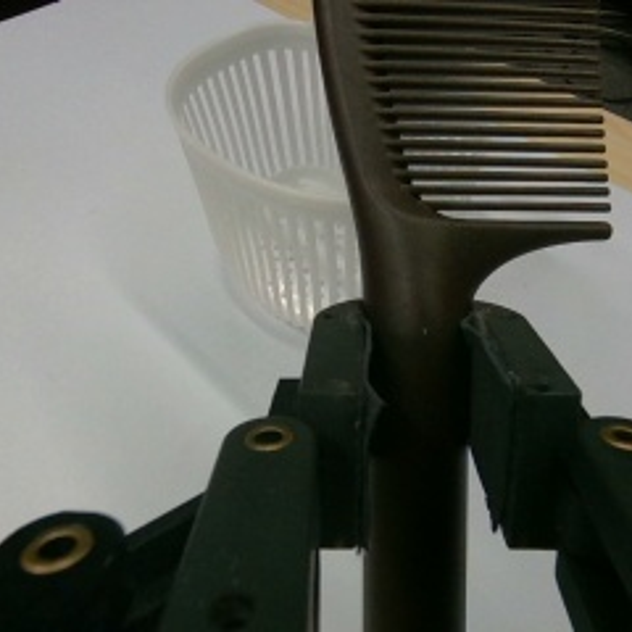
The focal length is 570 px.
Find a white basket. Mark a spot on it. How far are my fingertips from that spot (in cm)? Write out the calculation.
Where the fingertips would meet: at (412, 359), depth ~ 11.2 cm
White basket: at (246, 98), depth ~ 28.3 cm
Ahead = object depth - fingertip depth = 28.3 - 11.2 = 17.1 cm
Right of the fingertips ~ -6.9 cm
Down from the fingertips ~ -11.7 cm
Distance = sqrt(ahead**2 + right**2 + down**2) = sqrt(17.1**2 + (-6.9)**2 + (-11.7)**2) = 21.8 cm
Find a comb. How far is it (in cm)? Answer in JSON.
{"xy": [464, 82], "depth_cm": 8.3}
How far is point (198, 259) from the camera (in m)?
0.31
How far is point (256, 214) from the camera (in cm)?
21.7
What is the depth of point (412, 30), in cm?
8.2
